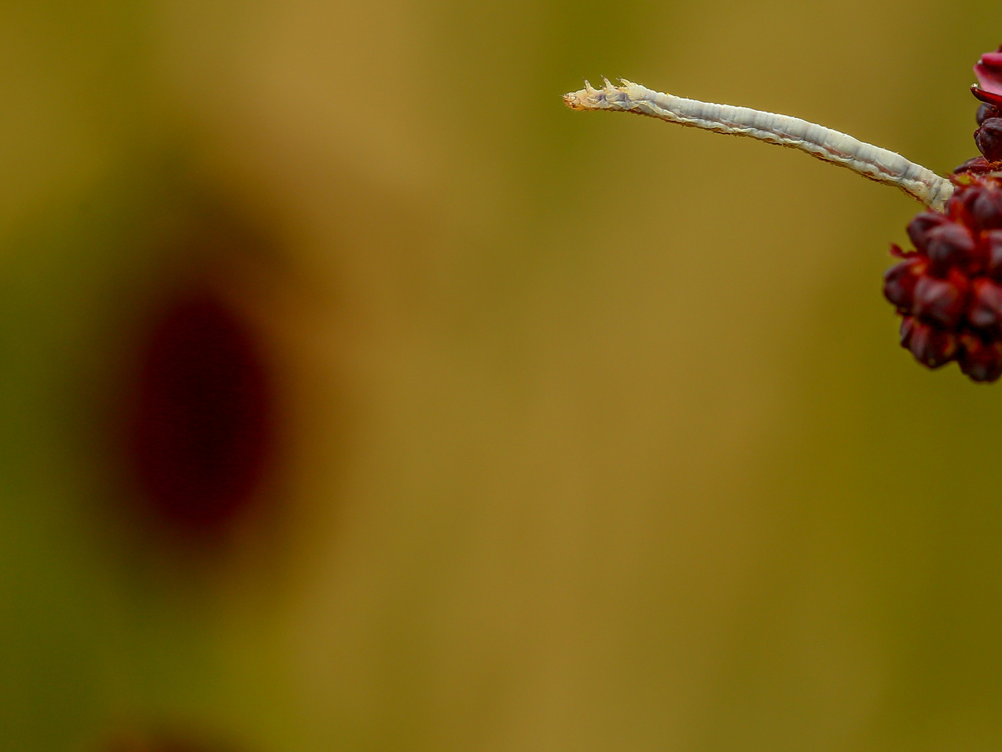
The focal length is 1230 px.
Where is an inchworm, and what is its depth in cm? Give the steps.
Pixel: (770, 133)
Edges: (564, 95), (954, 187)
Span in pixels = √((954 - 564)² + (187 - 95)²) = 401 px
True span ≈ 1.7 cm
Depth = focal length × true span / span in pixels = 1230 × 1.7 / 401 = 5.2 cm
